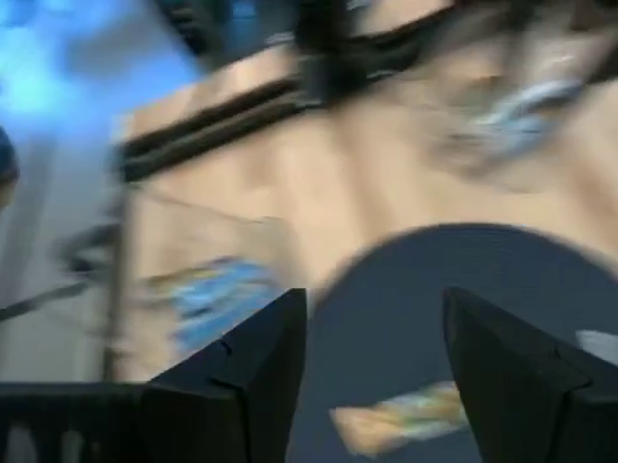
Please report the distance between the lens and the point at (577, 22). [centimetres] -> Approximately 49 centimetres.
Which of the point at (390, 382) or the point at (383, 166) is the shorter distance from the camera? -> The point at (390, 382).
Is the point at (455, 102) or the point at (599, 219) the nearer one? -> The point at (599, 219).
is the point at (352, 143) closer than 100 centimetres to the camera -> Yes.
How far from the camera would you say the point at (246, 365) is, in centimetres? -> Approximately 7 centimetres.
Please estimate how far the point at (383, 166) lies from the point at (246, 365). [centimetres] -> Approximately 47 centimetres.
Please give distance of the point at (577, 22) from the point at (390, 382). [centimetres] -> Approximately 48 centimetres.
